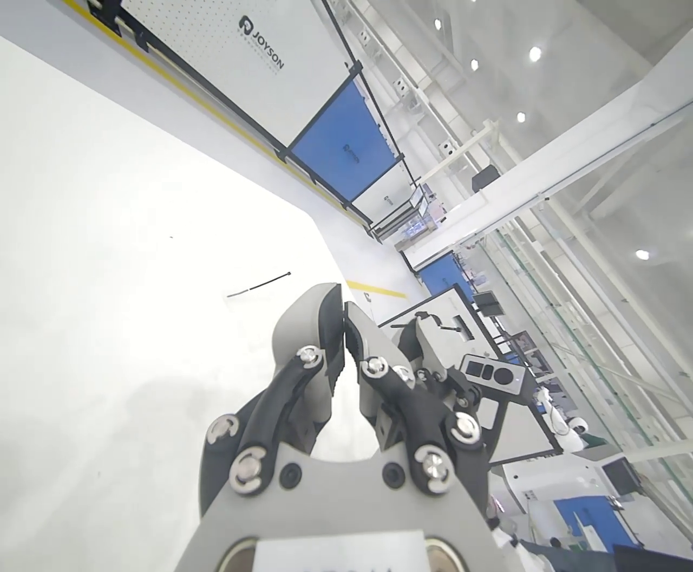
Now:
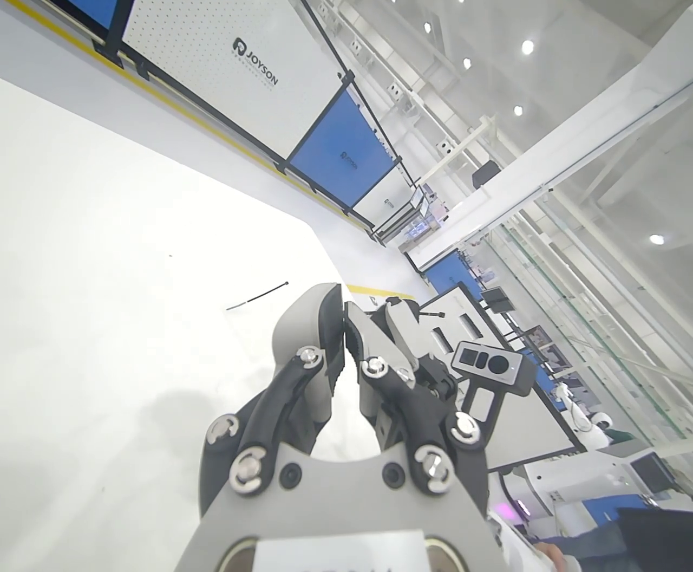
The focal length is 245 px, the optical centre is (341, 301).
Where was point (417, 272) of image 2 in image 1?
[411, 271]
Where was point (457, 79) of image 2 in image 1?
[464, 80]
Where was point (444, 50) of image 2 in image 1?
[453, 49]
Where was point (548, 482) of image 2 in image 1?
[523, 481]
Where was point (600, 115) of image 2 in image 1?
[601, 128]
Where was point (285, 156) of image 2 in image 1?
[286, 144]
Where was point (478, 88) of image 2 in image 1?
[483, 91]
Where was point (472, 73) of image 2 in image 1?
[479, 75]
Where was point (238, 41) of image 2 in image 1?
[245, 19]
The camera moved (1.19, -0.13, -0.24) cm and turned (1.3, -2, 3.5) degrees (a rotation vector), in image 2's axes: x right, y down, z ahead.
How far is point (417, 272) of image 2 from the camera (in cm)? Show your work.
In image 1: (411, 271)
Lens distortion: small
Without the rotation = (411, 271) rotated by (-1.3, 2, -3.5) degrees = (418, 272)
Shift in x = 418 - 417 = 1 px, too small to triangulate
Depth ≈ 403.5 cm
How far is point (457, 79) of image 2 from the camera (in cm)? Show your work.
In image 1: (464, 80)
Lens distortion: small
Without the rotation = (464, 80) rotated by (-1.3, 2, -3.5) degrees = (459, 79)
Shift in x = 459 - 457 = 2 px, too small to triangulate
Depth ≈ 446.7 cm
